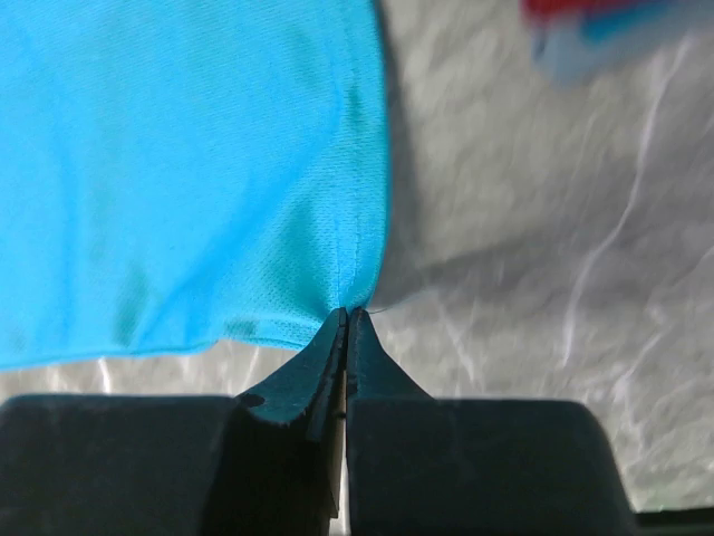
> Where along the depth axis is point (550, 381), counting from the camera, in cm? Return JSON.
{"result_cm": 16.7}
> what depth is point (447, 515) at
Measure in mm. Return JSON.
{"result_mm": 29}
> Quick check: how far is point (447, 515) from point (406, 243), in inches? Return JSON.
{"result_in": 5.2}
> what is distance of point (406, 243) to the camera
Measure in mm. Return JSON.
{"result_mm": 159}
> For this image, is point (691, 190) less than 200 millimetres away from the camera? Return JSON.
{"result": true}
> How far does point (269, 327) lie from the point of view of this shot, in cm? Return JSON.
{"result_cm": 16.7}
